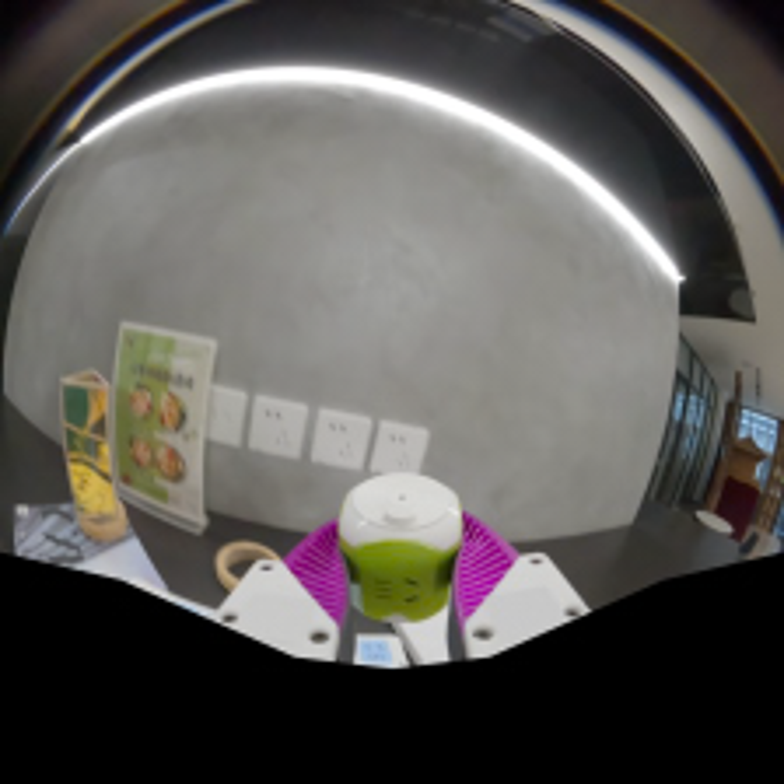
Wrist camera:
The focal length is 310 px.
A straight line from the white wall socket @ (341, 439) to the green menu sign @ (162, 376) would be 30.6 cm long.
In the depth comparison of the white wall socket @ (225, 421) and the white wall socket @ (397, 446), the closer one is the white wall socket @ (225, 421).
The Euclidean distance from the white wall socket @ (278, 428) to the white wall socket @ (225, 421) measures 9.0 cm.
